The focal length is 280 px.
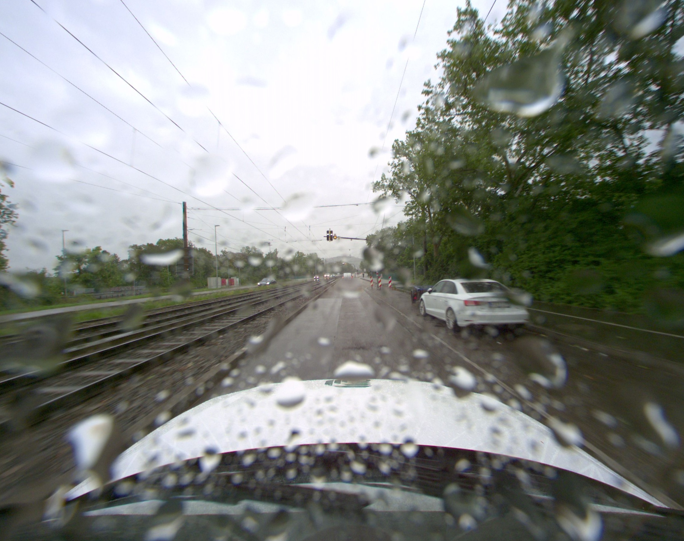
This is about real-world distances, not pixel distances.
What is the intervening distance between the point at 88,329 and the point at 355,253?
24857 mm

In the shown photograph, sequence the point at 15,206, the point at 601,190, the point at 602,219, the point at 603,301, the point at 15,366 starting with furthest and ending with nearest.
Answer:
the point at 15,206, the point at 602,219, the point at 601,190, the point at 603,301, the point at 15,366

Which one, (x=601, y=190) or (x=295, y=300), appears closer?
(x=601, y=190)

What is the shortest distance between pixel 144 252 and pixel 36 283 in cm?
2644

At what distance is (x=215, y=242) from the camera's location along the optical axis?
3780cm

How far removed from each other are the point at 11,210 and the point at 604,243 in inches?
1710

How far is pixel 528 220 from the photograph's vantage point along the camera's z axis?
1642 cm

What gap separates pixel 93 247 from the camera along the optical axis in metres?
41.0

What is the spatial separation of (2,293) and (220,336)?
34.0 metres

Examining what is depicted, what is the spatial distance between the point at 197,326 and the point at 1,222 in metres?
31.5

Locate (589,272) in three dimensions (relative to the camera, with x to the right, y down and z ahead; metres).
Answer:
(9.47, 0.08, 10.60)

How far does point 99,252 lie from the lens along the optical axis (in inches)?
1546

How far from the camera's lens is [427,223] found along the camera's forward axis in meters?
24.7

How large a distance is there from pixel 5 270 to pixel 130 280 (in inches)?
1139

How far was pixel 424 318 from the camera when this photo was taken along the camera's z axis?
30.7ft

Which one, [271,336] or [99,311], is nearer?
[271,336]

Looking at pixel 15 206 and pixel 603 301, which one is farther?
pixel 15 206

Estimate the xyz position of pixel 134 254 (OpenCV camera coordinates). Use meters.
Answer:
(-39.28, -2.86, 52.92)

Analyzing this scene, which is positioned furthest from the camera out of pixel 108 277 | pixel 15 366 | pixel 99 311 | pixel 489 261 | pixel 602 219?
pixel 108 277

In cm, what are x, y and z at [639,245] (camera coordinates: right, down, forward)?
(1088, -90, 1014)

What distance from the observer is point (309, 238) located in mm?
31278

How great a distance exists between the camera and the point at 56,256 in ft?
126

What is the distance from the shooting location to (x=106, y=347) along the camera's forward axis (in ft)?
20.7
